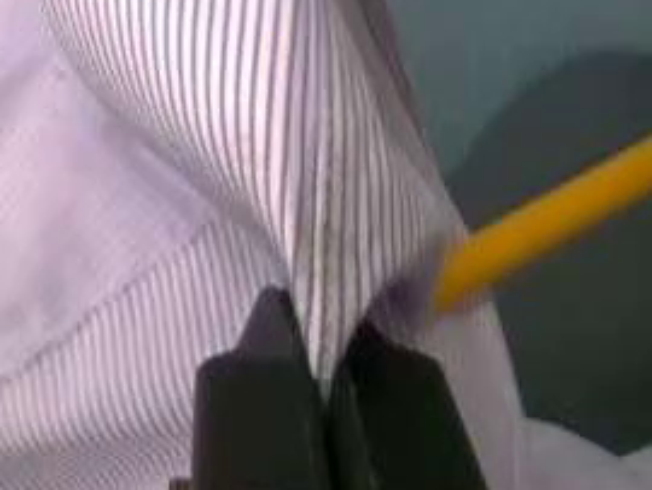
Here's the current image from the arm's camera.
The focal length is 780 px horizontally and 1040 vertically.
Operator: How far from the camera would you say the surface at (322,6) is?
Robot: Approx. 5.2 inches
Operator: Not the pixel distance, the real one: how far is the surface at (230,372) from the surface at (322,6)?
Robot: Approx. 1.9 inches
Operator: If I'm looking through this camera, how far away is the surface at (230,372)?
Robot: Approx. 4.6 inches
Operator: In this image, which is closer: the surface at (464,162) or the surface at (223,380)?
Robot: The surface at (223,380)
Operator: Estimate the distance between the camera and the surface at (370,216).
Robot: Approx. 5.0 inches
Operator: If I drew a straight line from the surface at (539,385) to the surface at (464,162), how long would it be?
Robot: Approx. 8.9 inches
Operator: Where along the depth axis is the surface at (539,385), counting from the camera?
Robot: Approx. 21.6 inches
